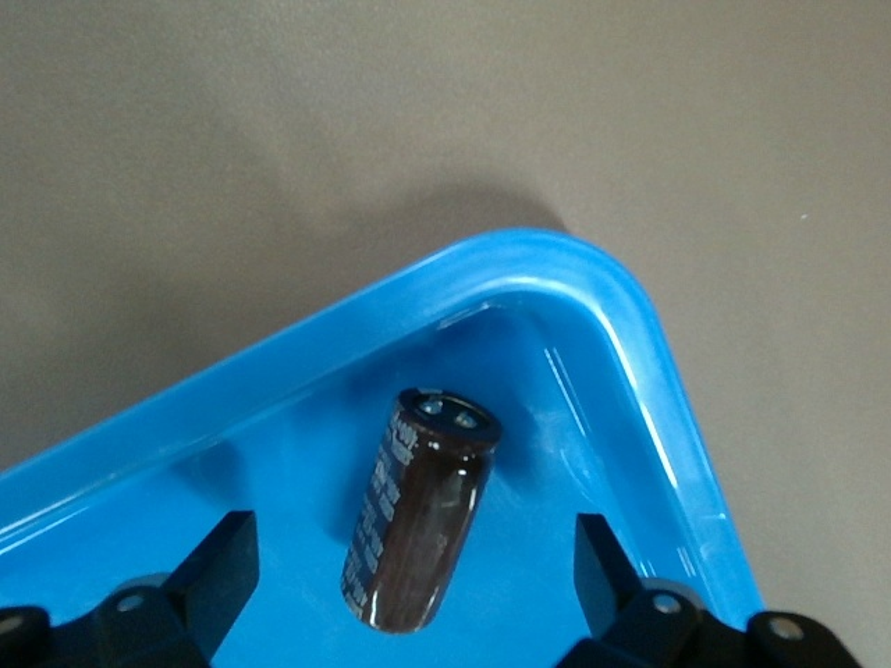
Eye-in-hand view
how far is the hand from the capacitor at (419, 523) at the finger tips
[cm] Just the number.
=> 3.5
